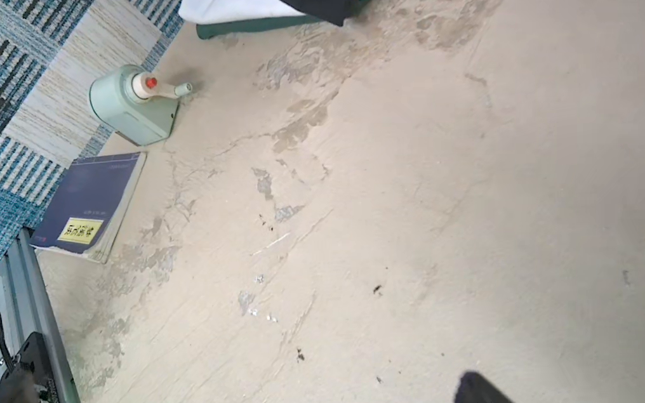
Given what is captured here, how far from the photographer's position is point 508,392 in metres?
0.23

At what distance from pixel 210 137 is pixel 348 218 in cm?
19.7

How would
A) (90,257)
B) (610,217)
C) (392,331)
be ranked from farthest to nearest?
(90,257) > (392,331) > (610,217)

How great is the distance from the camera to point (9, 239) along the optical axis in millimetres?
599

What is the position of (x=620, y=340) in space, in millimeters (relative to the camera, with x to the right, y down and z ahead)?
(127, 55, 220)

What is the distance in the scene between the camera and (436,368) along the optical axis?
25.2 cm

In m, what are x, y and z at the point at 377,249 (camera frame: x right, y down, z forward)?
(0.033, 0.028, 0.294)

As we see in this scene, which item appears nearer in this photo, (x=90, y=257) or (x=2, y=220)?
(x=90, y=257)

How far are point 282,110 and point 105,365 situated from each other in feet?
0.91

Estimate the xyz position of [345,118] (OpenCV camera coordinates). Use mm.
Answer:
(16, -64, 350)

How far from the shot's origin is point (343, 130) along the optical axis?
0.35 m

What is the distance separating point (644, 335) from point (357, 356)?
0.13 meters

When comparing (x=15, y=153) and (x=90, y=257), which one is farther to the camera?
(x=15, y=153)

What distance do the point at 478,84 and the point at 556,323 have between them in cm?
14.4

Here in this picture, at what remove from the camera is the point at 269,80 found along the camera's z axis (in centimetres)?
42.2

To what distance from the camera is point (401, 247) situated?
11.29 inches

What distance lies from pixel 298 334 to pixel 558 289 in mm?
151

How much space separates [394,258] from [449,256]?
33 millimetres

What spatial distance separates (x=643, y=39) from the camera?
262 mm

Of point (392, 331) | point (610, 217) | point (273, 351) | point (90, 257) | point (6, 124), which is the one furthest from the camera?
point (6, 124)

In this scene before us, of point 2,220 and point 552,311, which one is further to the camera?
point 2,220

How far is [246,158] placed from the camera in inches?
15.59

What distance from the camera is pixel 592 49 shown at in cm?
27.3
